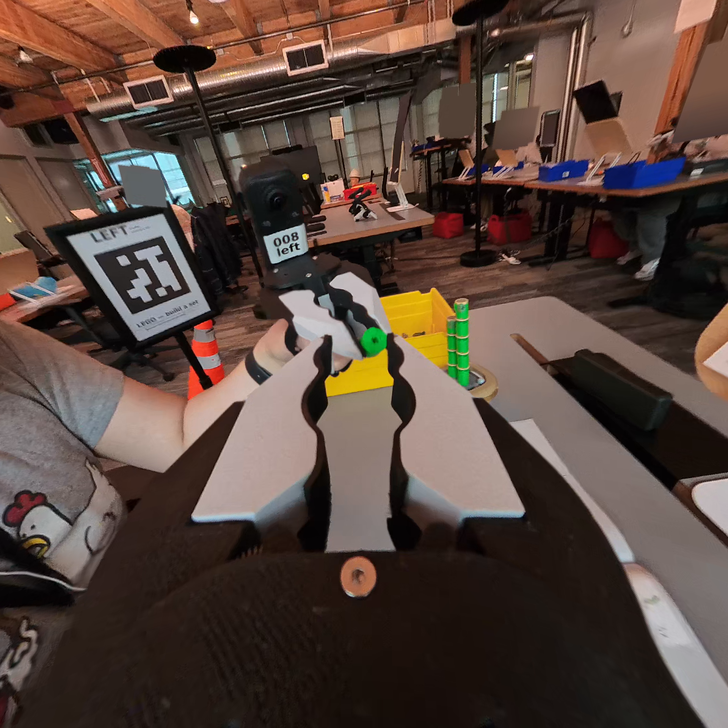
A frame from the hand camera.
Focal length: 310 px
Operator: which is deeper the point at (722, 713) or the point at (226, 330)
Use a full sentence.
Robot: Between the point at (226, 330) and the point at (722, 713), the one that lies farther from the camera is the point at (226, 330).
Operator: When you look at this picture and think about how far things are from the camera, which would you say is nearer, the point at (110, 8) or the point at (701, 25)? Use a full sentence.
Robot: Depth-wise, of the point at (110, 8) and the point at (701, 25), the nearer is the point at (701, 25).
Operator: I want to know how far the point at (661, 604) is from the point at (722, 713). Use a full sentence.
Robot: Taking depth into account, the point at (661, 604) and the point at (722, 713) are 0.2 feet apart.
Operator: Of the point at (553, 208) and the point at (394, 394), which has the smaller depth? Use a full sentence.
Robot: In this photo, of the point at (553, 208) and the point at (394, 394), the one closer to the camera is the point at (394, 394).
